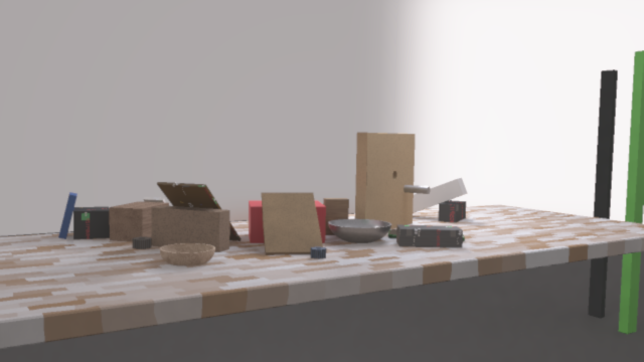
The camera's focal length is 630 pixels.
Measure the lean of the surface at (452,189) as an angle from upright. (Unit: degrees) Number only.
0

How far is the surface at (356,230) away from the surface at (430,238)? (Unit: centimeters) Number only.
13.0

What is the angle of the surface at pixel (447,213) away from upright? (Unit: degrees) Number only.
0

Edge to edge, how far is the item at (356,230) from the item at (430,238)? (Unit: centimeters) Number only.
1.0

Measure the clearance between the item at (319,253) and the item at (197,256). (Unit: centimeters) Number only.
15.0

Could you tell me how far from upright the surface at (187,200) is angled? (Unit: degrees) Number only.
49

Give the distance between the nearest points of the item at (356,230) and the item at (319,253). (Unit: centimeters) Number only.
11.0

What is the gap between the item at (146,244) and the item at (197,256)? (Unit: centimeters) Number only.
9.1

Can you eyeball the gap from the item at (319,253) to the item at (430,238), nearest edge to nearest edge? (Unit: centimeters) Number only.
16.8

